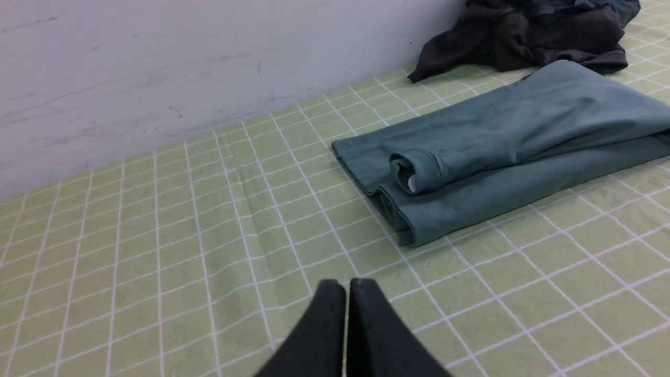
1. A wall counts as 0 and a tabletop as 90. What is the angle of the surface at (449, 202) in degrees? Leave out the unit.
88
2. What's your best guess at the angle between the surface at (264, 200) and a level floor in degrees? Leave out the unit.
0
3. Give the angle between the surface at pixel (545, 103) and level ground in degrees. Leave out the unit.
20
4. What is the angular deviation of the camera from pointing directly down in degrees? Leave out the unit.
55
